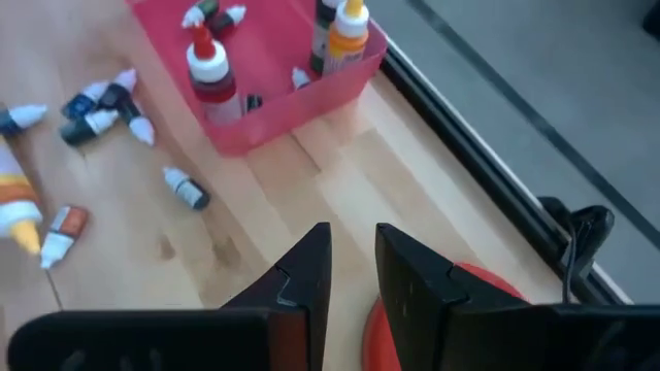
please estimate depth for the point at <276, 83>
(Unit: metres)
0.359 m.
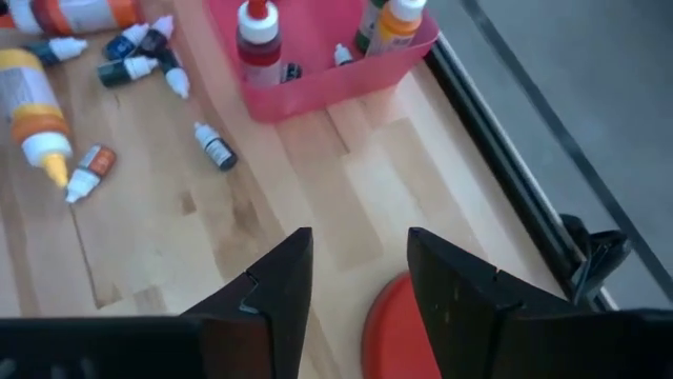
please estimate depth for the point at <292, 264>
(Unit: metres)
0.078 m.
